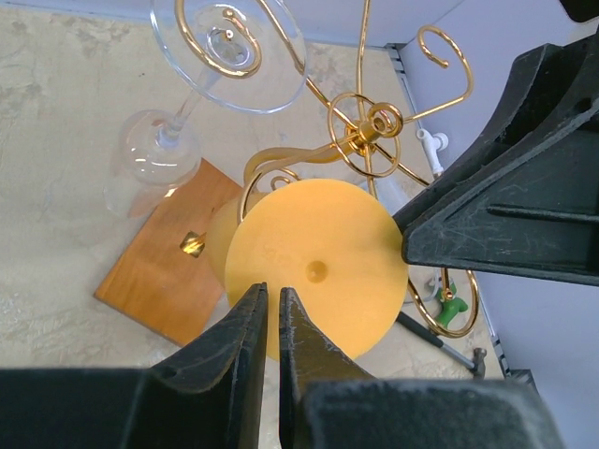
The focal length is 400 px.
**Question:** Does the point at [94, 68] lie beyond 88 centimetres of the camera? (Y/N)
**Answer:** N

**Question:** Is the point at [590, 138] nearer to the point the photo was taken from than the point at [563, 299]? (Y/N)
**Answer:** Y

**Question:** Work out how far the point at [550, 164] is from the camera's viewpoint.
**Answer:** 14.9 centimetres

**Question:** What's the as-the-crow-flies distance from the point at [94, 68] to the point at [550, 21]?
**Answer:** 72.0 centimetres

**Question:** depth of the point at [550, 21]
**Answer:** 67.9 centimetres

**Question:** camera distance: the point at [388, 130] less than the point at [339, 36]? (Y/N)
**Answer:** Y

